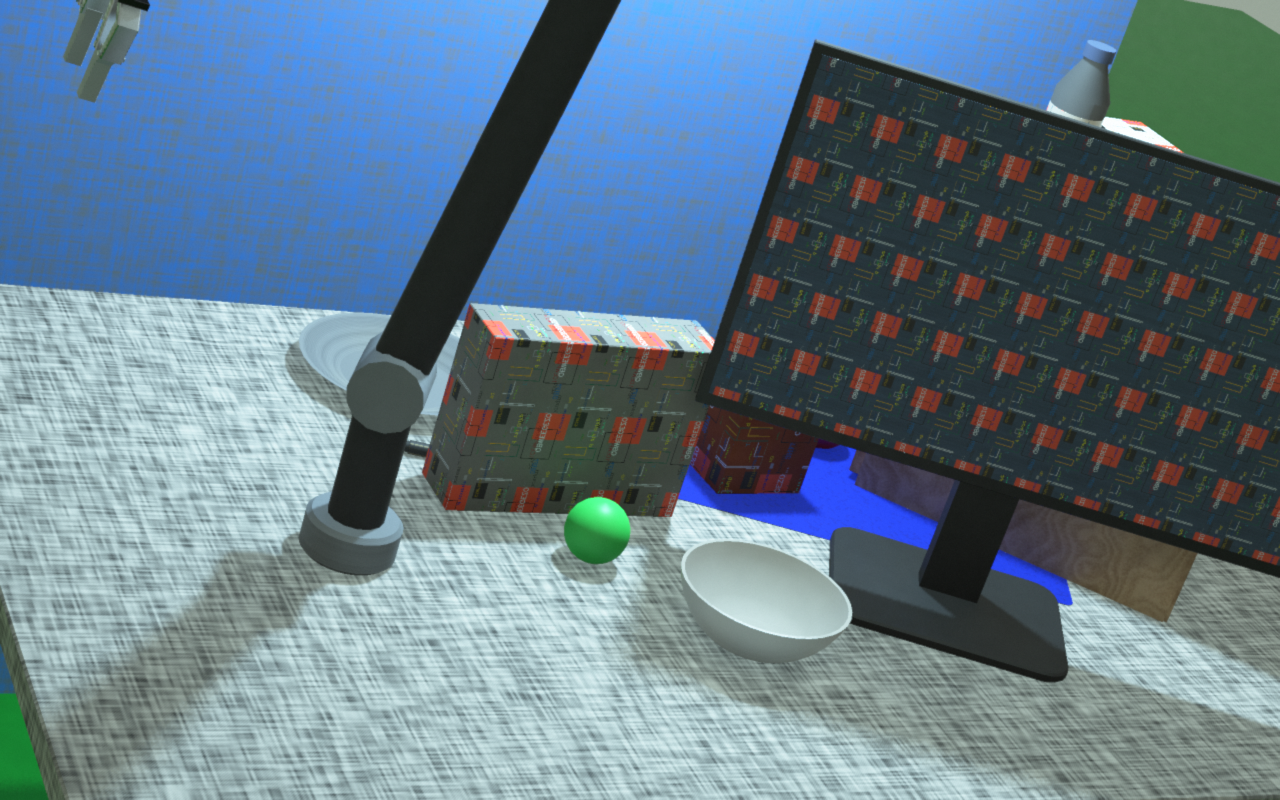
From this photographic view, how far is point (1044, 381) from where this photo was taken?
2.024 m

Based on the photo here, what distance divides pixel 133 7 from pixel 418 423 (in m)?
0.567

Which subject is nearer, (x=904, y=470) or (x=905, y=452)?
(x=905, y=452)

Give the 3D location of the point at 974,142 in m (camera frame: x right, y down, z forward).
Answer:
(0.276, -0.212, 1.943)

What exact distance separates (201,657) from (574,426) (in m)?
0.439

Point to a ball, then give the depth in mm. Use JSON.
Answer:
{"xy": [597, 530], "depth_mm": 1978}

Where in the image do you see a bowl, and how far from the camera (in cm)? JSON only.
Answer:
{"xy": [762, 600], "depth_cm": 201.4}

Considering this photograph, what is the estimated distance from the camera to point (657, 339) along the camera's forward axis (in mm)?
2042

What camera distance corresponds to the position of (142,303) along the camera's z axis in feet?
7.244

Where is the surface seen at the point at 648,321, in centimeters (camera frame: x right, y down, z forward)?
(0.7, -6.9, 207.2)

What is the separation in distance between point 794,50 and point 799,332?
2.475 feet

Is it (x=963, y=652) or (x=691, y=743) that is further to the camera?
(x=963, y=652)

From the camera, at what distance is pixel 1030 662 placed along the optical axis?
205.7 centimetres

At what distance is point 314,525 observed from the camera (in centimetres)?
187.4

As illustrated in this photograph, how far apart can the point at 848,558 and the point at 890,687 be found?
19.1cm

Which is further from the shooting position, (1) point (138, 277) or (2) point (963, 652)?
(1) point (138, 277)

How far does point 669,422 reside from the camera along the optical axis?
2071 mm

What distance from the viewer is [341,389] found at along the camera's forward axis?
2168 millimetres

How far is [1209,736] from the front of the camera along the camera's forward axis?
205.4 cm
